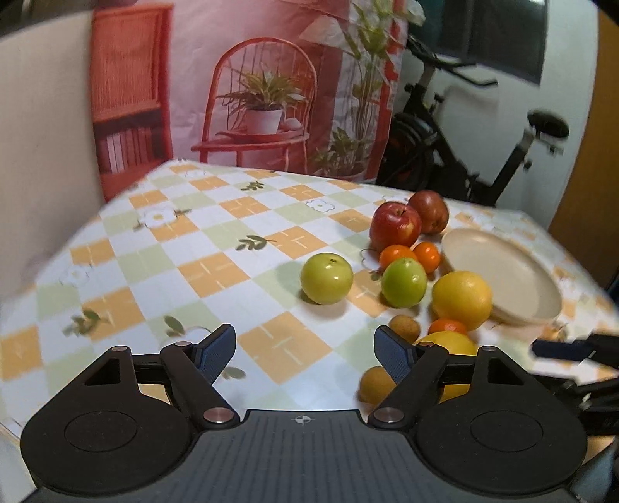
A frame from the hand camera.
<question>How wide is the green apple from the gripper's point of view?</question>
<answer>4.7 cm.</answer>
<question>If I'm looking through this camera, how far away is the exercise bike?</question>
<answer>97.4 cm.</answer>
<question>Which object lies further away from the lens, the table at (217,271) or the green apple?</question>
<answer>The table.</answer>
